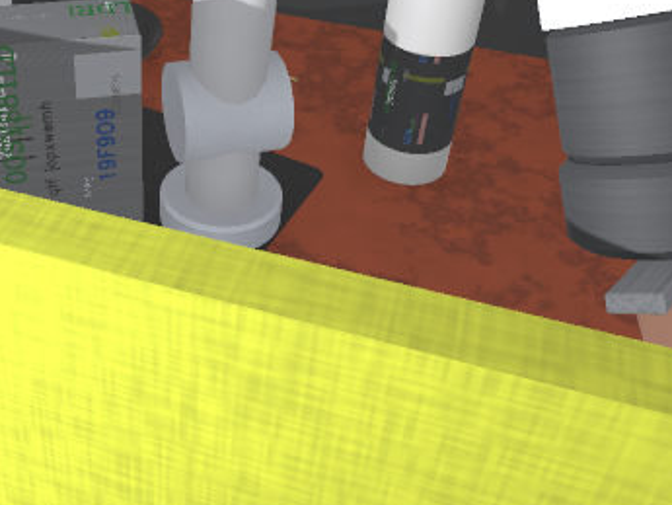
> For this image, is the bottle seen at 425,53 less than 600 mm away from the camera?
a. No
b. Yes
a
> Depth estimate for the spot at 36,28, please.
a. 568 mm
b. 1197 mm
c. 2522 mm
a
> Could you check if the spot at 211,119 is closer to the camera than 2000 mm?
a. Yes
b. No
a
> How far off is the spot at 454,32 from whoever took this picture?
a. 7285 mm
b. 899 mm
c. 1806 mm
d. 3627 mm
b
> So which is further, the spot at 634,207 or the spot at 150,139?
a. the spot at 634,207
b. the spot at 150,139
b
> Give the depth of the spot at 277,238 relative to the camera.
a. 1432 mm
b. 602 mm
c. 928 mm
c
